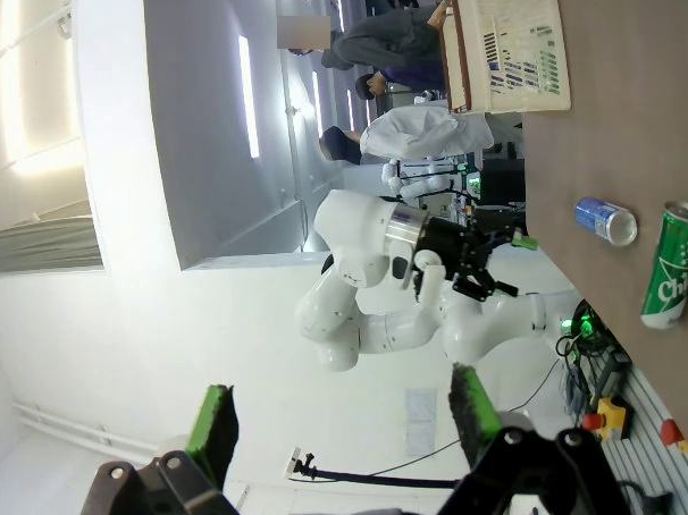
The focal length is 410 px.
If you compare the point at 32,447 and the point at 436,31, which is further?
the point at 32,447

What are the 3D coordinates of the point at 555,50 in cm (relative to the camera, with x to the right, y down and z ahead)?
(38.5, -38.2, 61.0)

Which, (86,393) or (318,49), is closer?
(318,49)

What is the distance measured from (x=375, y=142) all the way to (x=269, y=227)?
1.865 m

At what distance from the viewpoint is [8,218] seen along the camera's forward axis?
9.679 feet

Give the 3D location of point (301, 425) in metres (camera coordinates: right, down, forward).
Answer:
(-0.276, 1.082, 2.463)

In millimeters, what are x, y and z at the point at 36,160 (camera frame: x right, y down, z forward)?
(-2676, -865, 2777)

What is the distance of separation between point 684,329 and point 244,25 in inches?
146.86

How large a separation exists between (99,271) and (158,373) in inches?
31.92

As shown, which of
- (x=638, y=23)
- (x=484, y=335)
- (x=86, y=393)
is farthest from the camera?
(x=86, y=393)

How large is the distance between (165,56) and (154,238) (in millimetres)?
1105

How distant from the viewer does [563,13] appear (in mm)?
568

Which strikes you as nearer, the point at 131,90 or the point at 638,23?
the point at 638,23

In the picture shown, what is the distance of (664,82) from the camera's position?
12.96 inches

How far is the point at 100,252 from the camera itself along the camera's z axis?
92.29 inches

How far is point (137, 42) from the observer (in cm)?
187.3

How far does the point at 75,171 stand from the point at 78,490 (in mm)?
2721

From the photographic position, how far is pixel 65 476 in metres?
2.704

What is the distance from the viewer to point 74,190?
286.2cm

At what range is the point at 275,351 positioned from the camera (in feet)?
7.526

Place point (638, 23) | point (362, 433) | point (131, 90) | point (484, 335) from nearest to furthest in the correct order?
1. point (638, 23)
2. point (484, 335)
3. point (131, 90)
4. point (362, 433)

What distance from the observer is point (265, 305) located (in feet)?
7.250

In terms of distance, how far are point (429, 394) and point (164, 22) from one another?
2731 millimetres
